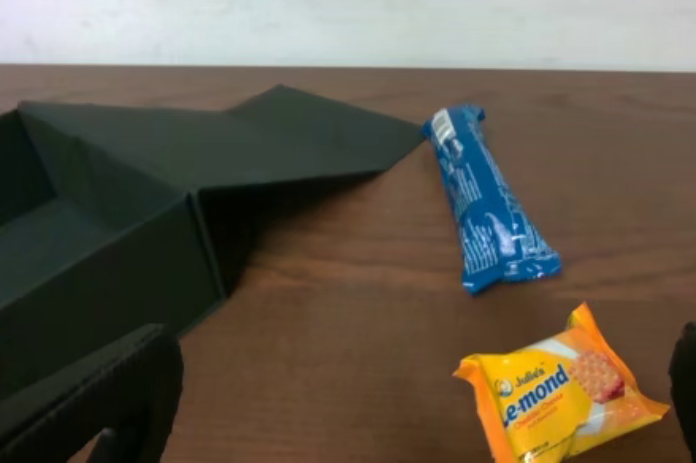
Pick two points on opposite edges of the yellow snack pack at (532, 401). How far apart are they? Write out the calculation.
True size ≈ 7.4 cm
Edge pixels: (483, 424), (622, 361)
Size in the image = √((622 − 483)² + (424 − 361)²) = 153 px
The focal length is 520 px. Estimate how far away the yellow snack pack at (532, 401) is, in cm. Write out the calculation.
Depth = focal length × true size ÷ size in the image = 520 × 7.4 ÷ 153 = 25.2 cm
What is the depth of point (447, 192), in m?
0.40
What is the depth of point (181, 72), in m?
0.61
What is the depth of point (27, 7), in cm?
62.0
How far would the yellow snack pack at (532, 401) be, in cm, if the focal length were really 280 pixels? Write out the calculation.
Depth = focal length × true size ÷ size in the image = 280 × 7.4 ÷ 153 = 13.5 cm
